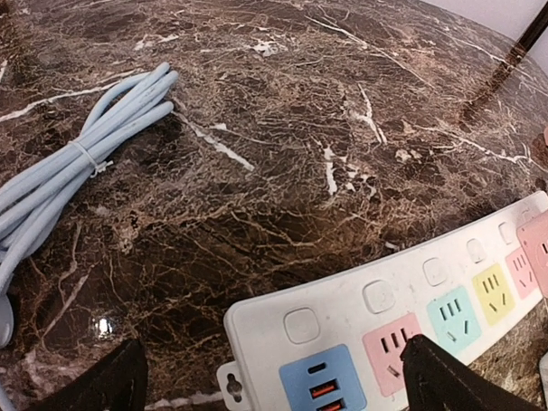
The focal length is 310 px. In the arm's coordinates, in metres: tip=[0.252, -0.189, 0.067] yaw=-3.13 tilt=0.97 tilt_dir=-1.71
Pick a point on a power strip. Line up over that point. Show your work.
Power strip: pixel (318, 345)
Where the gripper would land: (263, 359)
Offset right in the image ≈ 0.024 m
Offset up in the image ≈ 0.007 m
Image right, in the arm's axes = (cos(yaw), sin(yaw)) = (cos(-3.13), sin(-3.13)) = (-1.000, -0.012)
Image up, in the arm's axes = (-sin(yaw), cos(yaw)) = (0.012, -1.000)
Move = offset right × image right + offset up × image up = 0.024 × (-1.000, -0.012) + 0.007 × (0.012, -1.000) = (-0.024, -0.007) m
Goal = tip + move = (0.252, -0.189) + (-0.024, -0.007) = (0.228, -0.196) m
Distance to move = √((-0.024)² + (-0.007)²) = 0.025 m
Lined up before the move (within 0.02 m)? 0.025 ≥ 0.02, so no
